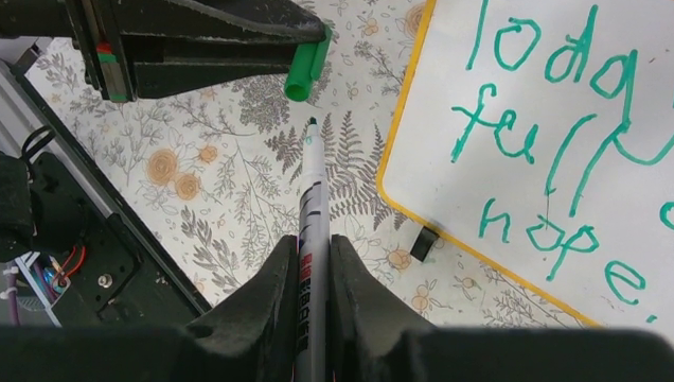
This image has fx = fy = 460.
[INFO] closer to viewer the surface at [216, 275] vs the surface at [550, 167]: The surface at [550, 167].
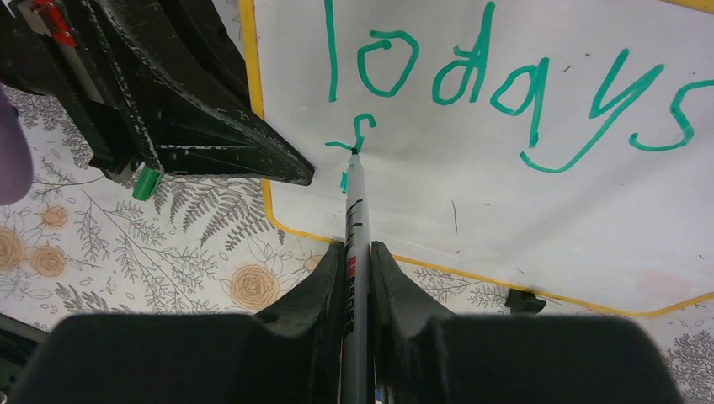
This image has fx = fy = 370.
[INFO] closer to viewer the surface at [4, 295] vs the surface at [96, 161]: The surface at [96, 161].
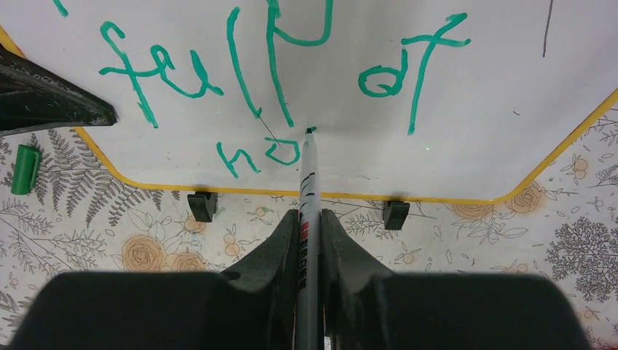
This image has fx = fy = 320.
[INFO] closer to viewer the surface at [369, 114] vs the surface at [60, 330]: The surface at [60, 330].
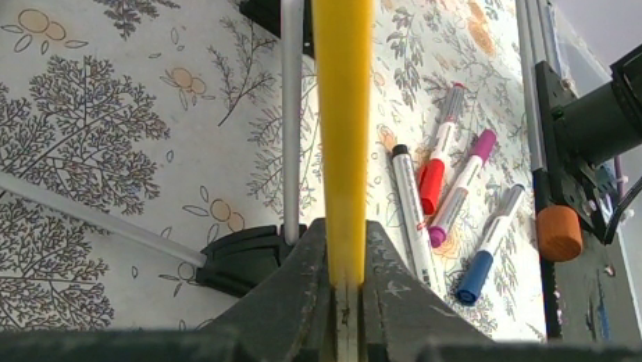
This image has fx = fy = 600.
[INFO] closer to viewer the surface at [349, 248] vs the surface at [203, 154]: The surface at [349, 248].
